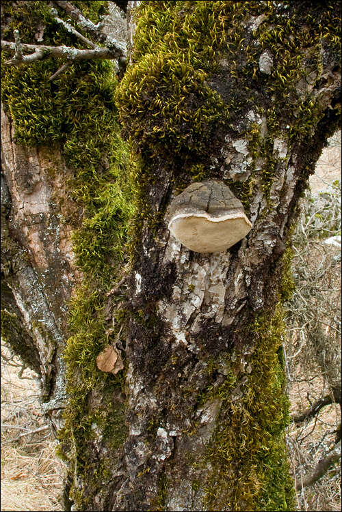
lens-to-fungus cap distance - 70 centimetres
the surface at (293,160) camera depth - 78 centimetres
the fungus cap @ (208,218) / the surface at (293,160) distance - 19 centimetres
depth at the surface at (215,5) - 74 centimetres
